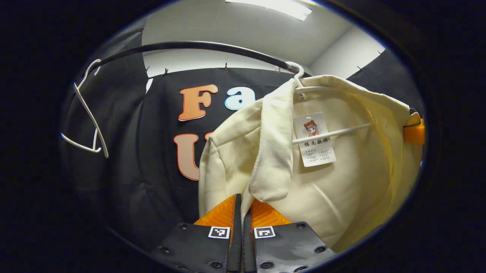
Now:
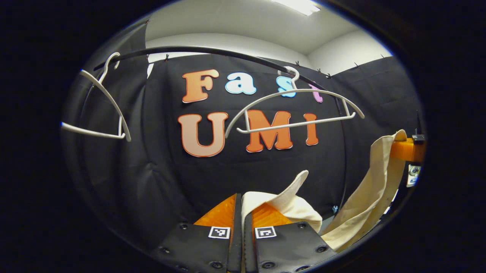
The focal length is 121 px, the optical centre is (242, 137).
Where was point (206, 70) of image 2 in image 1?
[204, 85]
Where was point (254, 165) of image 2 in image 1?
hidden
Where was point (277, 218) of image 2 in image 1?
on the gripper
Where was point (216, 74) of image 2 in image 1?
[215, 89]
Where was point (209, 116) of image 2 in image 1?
[207, 135]
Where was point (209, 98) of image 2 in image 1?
[207, 116]
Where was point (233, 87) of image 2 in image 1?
[233, 102]
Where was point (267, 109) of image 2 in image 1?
hidden
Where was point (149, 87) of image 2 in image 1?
[147, 104]
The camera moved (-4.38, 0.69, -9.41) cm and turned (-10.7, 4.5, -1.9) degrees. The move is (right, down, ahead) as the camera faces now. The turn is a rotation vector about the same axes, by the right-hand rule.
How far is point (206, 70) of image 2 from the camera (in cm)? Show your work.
Match in image 1: (204, 85)
Lens distortion: too large to triangulate
Depth by eye ≈ 77.2 cm
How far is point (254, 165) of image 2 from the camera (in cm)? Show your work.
Match in image 1: hidden, so can't triangulate
Depth by eye ≈ 72.1 cm
